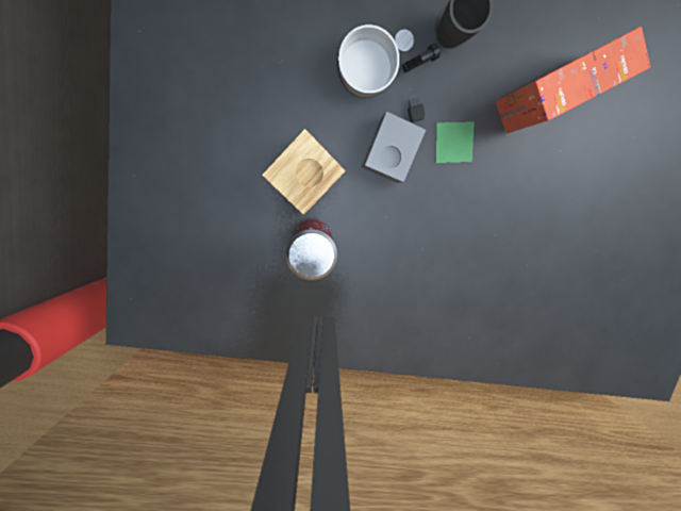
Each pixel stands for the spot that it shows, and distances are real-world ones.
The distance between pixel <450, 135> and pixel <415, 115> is 0.060 m.
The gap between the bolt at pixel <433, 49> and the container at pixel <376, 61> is 0.012 m.
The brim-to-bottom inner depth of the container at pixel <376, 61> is 0.025 m.
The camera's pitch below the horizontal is 77 deg.
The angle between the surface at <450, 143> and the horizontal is 0 deg.
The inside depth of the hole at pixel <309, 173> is 0.006 m.
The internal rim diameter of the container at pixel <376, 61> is 0.071 m.
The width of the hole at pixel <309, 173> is 0.035 m.
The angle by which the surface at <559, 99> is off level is 0 deg.
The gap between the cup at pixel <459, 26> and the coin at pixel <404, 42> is 0.031 m.
